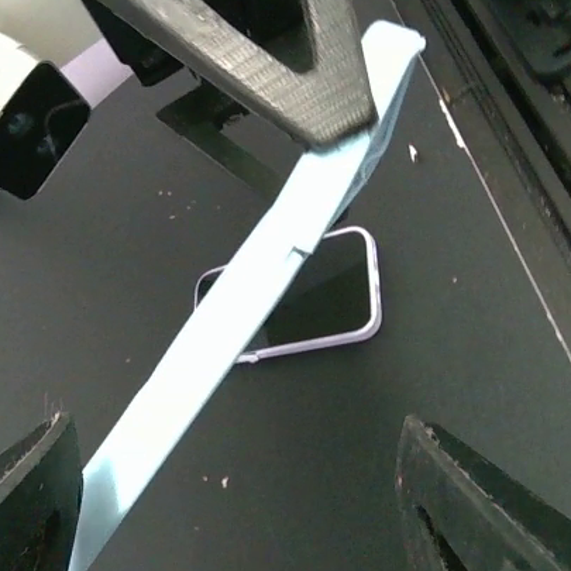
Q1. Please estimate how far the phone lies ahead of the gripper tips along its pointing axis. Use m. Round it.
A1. 0.24 metres

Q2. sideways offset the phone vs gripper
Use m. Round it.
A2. right 0.06 metres

